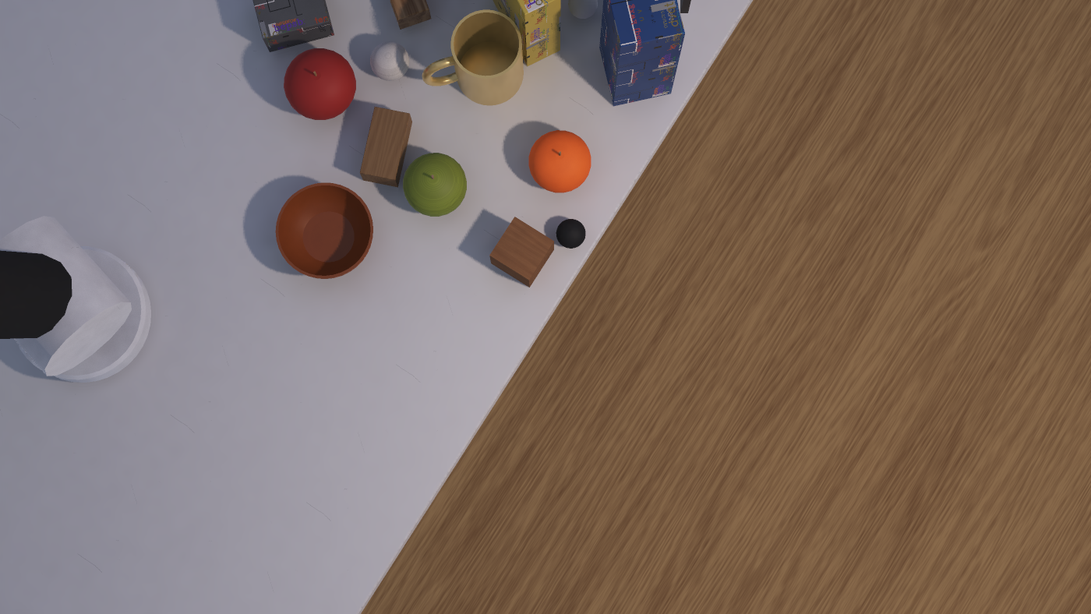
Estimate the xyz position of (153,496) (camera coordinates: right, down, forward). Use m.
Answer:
(-0.418, 0.202, 1.972)

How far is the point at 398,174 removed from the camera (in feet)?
6.580

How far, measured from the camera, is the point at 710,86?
274.8 centimetres

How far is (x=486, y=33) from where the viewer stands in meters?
2.011

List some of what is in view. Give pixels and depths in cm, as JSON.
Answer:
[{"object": "bowl", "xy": [324, 231], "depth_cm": 201.1}]

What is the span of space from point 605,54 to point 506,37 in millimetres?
111

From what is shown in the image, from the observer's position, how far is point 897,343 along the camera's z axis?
2.688 m

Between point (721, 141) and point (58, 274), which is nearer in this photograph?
point (58, 274)

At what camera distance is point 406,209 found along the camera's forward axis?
2019 millimetres

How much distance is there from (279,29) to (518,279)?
1.225ft

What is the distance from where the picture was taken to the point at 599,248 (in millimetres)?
2711

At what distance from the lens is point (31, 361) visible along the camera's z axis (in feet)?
6.440

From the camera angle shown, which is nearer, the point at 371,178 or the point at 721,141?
the point at 371,178

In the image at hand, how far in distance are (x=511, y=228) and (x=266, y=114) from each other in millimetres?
309

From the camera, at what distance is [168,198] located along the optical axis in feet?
6.633

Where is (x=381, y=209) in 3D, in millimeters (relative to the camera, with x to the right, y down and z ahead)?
(-179, -106, 2019)

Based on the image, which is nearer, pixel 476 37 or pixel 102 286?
pixel 102 286

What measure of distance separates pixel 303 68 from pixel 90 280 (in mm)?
330
